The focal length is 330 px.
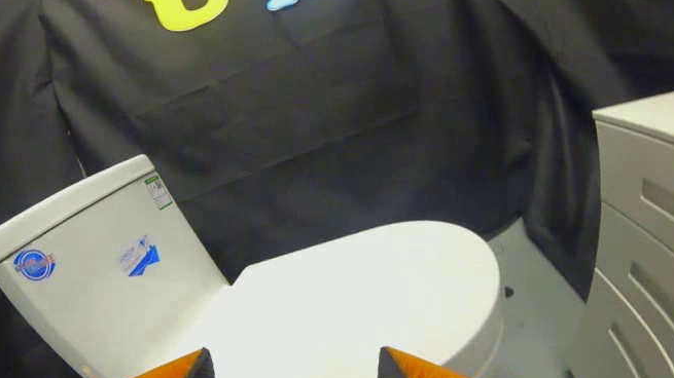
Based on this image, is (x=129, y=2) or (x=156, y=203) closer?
(x=156, y=203)

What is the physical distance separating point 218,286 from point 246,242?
632 millimetres

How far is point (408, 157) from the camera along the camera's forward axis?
3.690 feet

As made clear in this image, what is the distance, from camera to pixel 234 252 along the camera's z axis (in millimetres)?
1192

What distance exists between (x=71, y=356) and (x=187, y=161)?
3.024 ft

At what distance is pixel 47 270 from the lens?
10.84 inches

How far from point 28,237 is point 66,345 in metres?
0.16

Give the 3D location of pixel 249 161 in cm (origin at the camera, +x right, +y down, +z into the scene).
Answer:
(-29.6, -10.9, 110.4)

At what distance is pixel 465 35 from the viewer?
1.01 metres

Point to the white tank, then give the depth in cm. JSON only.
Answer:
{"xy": [98, 264], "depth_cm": 35.5}

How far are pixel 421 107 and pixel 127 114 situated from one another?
1.06m

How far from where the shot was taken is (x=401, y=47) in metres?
1.02

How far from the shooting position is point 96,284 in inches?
13.30

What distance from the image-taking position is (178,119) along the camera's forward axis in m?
1.05

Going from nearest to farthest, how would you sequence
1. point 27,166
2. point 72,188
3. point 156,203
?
point 72,188 < point 156,203 < point 27,166

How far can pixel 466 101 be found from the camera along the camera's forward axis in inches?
42.40

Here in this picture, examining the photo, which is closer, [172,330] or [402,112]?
[172,330]

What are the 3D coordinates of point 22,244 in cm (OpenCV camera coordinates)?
(-37.0, 7.0, 25.0)
